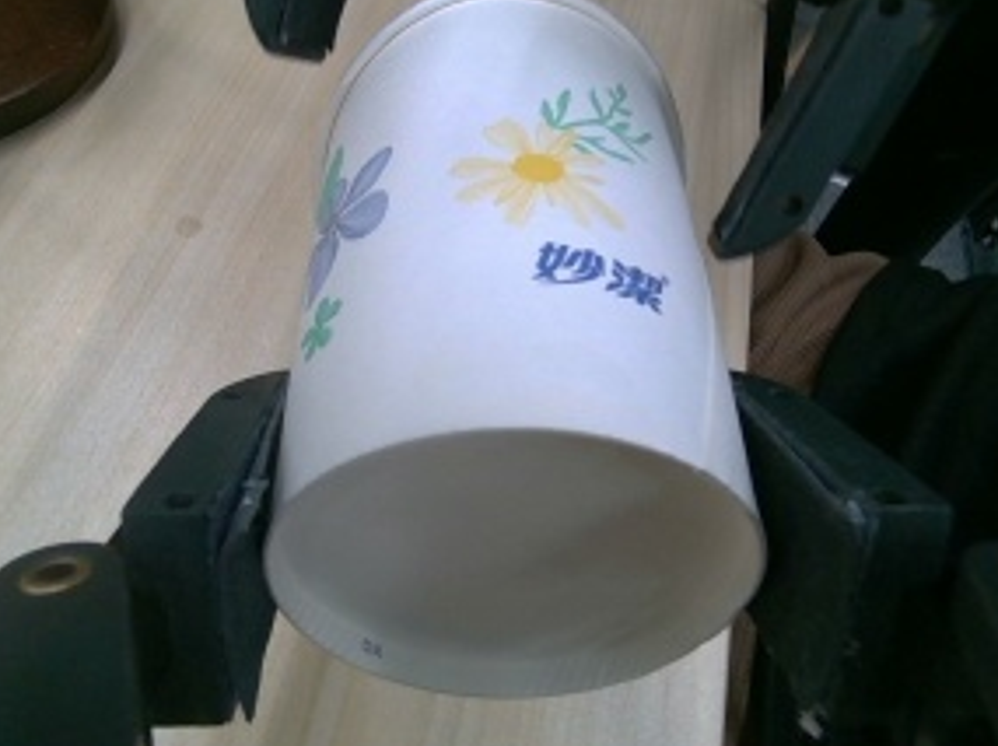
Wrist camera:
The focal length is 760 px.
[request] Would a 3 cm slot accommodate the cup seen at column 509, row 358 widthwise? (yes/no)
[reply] no
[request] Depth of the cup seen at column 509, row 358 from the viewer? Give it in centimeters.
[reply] 6.4 cm
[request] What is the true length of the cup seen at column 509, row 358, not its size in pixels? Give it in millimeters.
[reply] 90 mm
